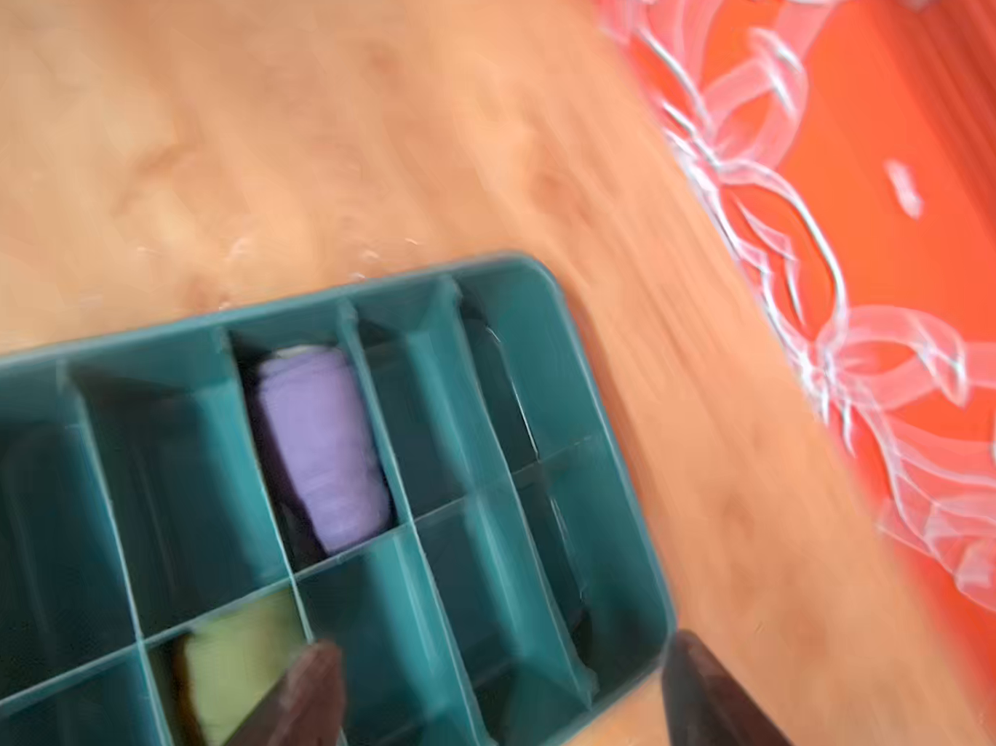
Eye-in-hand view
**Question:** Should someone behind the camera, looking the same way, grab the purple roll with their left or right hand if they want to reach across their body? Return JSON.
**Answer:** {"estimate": "right"}

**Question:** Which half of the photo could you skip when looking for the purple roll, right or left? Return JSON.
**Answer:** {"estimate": "right"}

